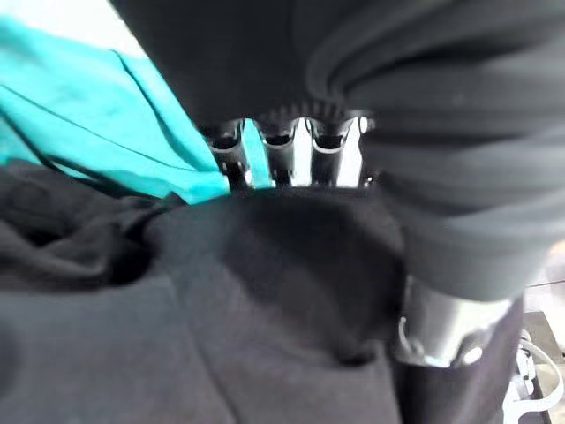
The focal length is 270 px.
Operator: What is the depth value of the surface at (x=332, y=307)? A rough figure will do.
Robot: About 9 cm.
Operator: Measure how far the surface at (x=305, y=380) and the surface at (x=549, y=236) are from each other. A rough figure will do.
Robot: About 7 cm.
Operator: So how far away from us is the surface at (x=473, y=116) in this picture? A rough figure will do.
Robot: About 5 cm.
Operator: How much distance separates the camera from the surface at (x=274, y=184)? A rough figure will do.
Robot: About 14 cm.
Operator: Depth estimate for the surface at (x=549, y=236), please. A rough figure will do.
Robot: About 5 cm.
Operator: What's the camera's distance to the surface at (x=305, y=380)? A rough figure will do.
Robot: About 8 cm.
